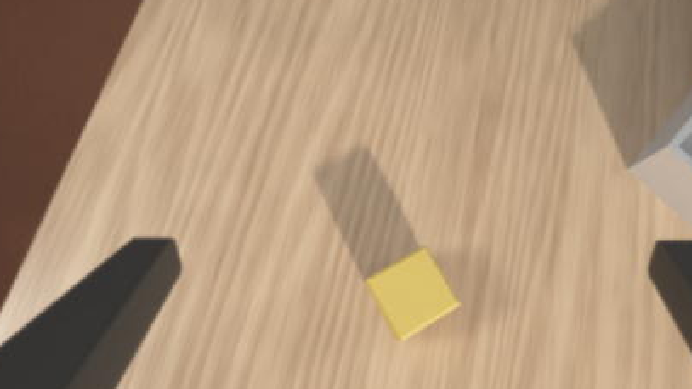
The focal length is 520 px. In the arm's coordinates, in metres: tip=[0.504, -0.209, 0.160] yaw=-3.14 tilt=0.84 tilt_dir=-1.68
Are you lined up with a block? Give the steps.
Block: at (412, 293)
Going straight down, the gripper lands at: (377, 294)
Gap right in the image ≈ 0.016 m
Gap up in the image ≈ 0.001 m
Image right, in the arm's axes = (cos(yaw), sin(yaw)) = (cos(-3.14), sin(-3.14)) = (-1.000, -0.002)
Image up, in the arm's axes = (-sin(yaw), cos(yaw)) = (0.002, -1.000)
Move = gap right · image right + gap up · image up = 0.016 · (-1.000, -0.002) + 0.001 · (0.002, -1.000) = (-0.016, -0.001) m
Goal = tip + move = (0.504, -0.209) + (-0.016, -0.001) = (0.488, -0.210) m
Length of the move = √((-0.016)² + (-0.001)²) = 0.016 m
Lined up (within 0.02 m)? 0.016 < 0.02, so yes
